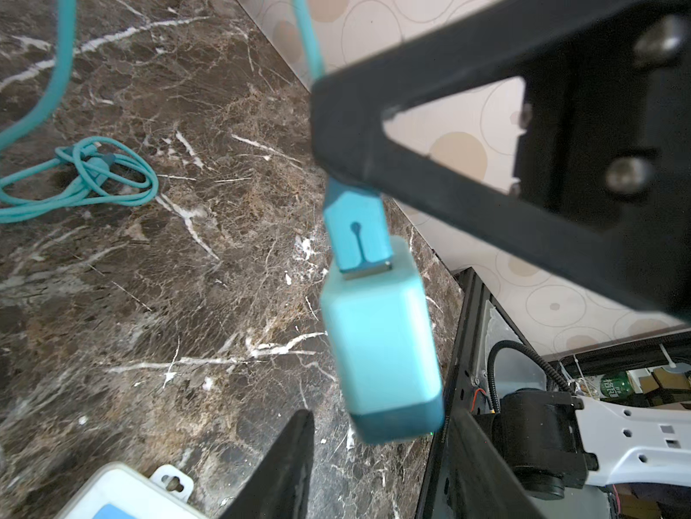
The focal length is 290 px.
range to the teal-blue cube plug at column 376, row 316 from gripper tips - 46 mm
